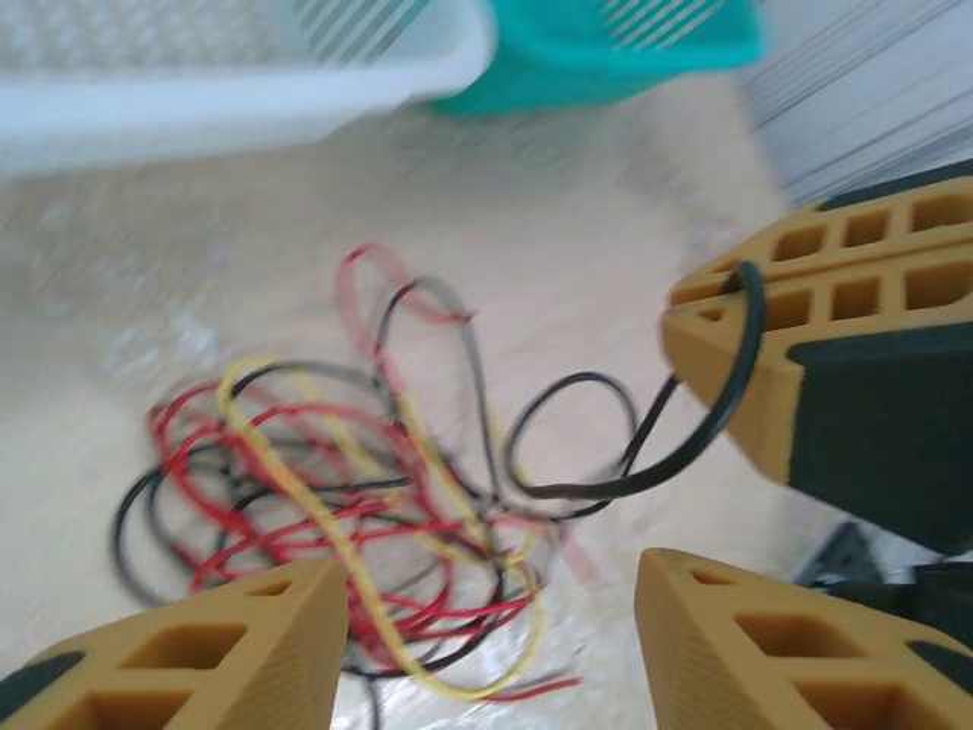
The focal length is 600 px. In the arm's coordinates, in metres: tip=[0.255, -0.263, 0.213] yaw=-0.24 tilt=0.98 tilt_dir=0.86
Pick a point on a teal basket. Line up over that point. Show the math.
Teal basket: at (569, 52)
Where the gripper would land: (226, 585)
Gap right in the picture ≈ 0.094 m
Gap up in the picture ≈ 0.240 m
Picture right, in the arm's axes = (cos(yaw), sin(yaw)) = (cos(-0.24), sin(-0.24)) = (0.971, -0.238)
Picture up, in the arm's axes = (-sin(yaw), cos(yaw)) = (0.238, 0.971)
Move = gap right × picture right + gap up × picture up = 0.094 × (0.971, -0.238) + 0.240 × (0.238, 0.971) = (0.148, 0.211) m
Target = tip + move = (0.255, -0.263) + (0.148, 0.211) = (0.403, -0.052) m
Length of the move = √(0.148² + 0.211²) = 0.258 m
Lined up before the move (within 0.02 m)? 0.258 ≥ 0.02, so no
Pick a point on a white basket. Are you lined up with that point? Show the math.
White basket: at (110, 82)
Where the gripper would land: (226, 585)
Gap right in the picture ≈ -0.075 m
Gap up in the picture ≈ 0.129 m
Picture right, in the arm's axes = (cos(yaw), sin(yaw)) = (cos(-0.24), sin(-0.24)) = (0.971, -0.238)
Picture up, in the arm's axes = (-sin(yaw), cos(yaw)) = (0.238, 0.971)
Move = gap right × picture right + gap up × picture up = -0.075 × (0.971, -0.238) + 0.129 × (0.238, 0.971) = (-0.042, 0.143) m
Target = tip + move = (0.255, -0.263) + (-0.042, 0.143) = (0.213, -0.120) m
Length of the move = √((-0.042)² + 0.143²) = 0.149 m
Lined up (within 0.02 m)? 0.149 ≥ 0.02, so no
